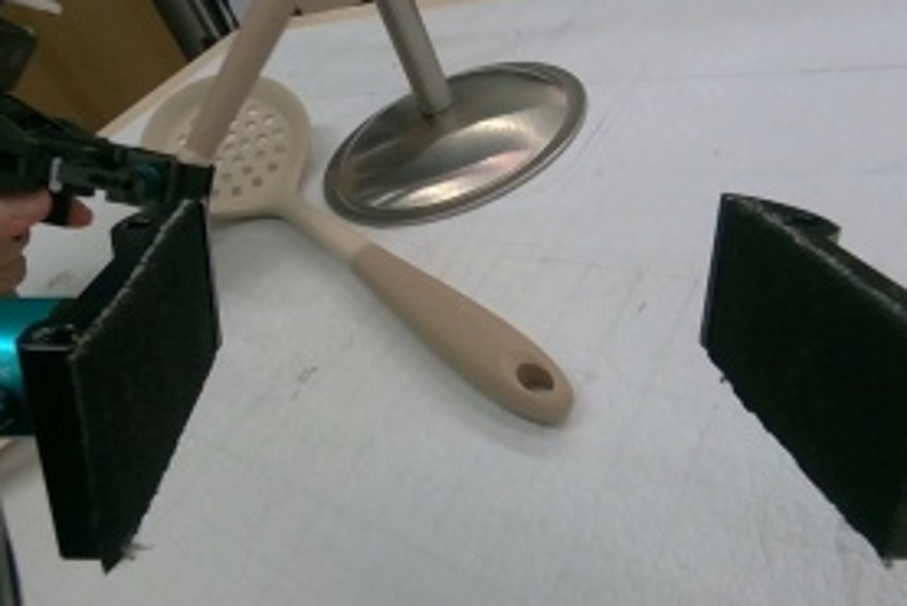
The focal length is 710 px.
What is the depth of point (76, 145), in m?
0.28
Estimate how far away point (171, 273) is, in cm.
8.7
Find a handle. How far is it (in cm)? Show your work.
Pixel: (469, 335)
Edges: (443, 358), (481, 308)
Size in the image = √((481 − 443)² + (358 − 308)²) = 63 px
Physical size ≈ 2.1 cm
Depth = focal length × physical size / size in the image = 710 × 2.1 / 63 = 23.7 cm
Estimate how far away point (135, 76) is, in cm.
217.7
